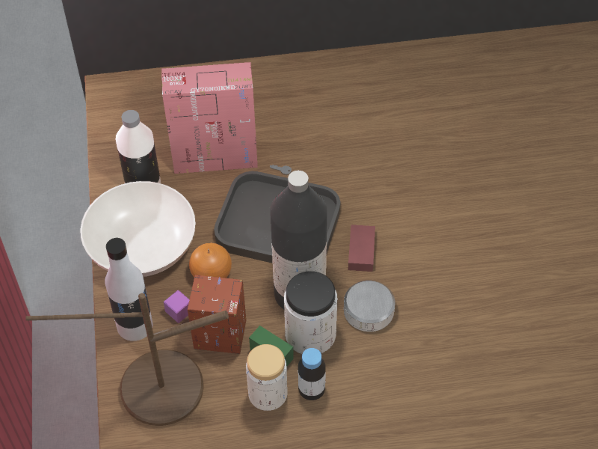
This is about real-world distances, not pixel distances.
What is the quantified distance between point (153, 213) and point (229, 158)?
0.566 ft

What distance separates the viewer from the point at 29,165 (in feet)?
10.660

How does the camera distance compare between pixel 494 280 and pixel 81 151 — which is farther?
pixel 81 151

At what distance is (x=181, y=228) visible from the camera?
6.526 ft

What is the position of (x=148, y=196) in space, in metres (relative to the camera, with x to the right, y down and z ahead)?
(-0.270, -0.050, 2.018)

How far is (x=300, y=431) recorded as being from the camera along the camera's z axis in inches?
69.81

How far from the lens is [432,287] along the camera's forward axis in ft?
6.334

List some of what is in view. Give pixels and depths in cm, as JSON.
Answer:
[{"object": "jar", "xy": [267, 377], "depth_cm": 170.7}, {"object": "bowl", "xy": [140, 224], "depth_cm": 201.1}]

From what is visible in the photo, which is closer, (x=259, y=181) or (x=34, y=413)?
(x=259, y=181)

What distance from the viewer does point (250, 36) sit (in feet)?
7.259

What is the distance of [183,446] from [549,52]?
1093mm

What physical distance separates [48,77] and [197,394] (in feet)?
6.260

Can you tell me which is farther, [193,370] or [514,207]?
[514,207]

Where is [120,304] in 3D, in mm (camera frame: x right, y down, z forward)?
(-282, 127, 1784)

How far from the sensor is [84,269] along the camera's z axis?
303.3 centimetres

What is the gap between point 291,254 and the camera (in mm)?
1763

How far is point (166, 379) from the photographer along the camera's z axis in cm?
181.4

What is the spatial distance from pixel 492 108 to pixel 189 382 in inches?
32.02
